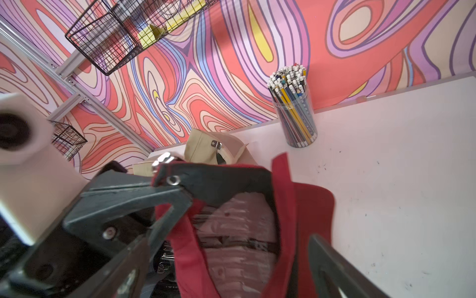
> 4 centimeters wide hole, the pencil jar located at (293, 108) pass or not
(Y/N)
N.
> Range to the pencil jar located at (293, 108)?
38.1 centimeters from the camera.
